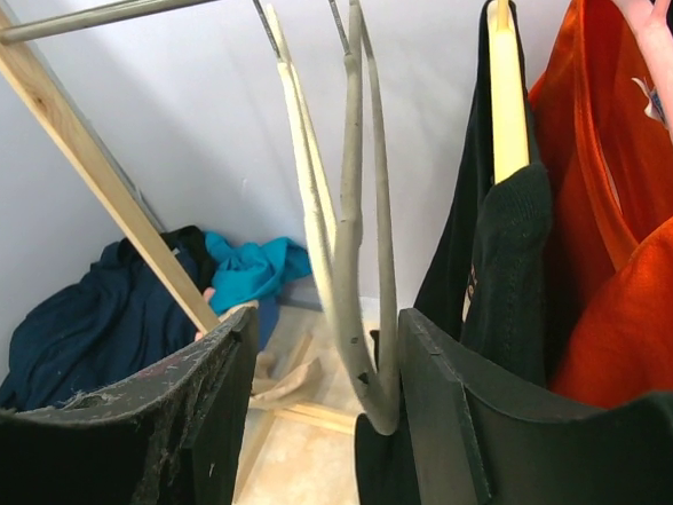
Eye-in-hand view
Distance (the black garment near (506, 266), the point at (470, 17)) (cm): 36.5
depth at the orange garment (cm): 15.7
pixel of the rod: (123, 12)
measured depth of the point at (250, 498) (cm): 60.0
